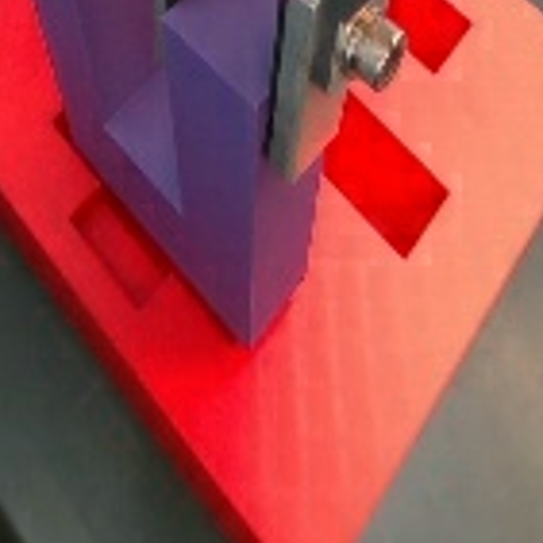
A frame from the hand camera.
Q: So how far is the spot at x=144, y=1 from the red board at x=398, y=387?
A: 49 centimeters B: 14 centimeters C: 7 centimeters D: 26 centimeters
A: B
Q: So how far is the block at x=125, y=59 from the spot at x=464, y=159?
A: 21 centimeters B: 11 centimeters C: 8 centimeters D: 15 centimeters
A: D
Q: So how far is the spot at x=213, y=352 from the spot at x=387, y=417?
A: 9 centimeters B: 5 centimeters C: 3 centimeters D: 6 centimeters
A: D
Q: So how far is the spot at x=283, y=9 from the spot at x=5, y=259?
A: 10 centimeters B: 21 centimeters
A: B
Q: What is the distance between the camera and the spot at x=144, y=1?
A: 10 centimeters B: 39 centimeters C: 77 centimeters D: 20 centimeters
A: D
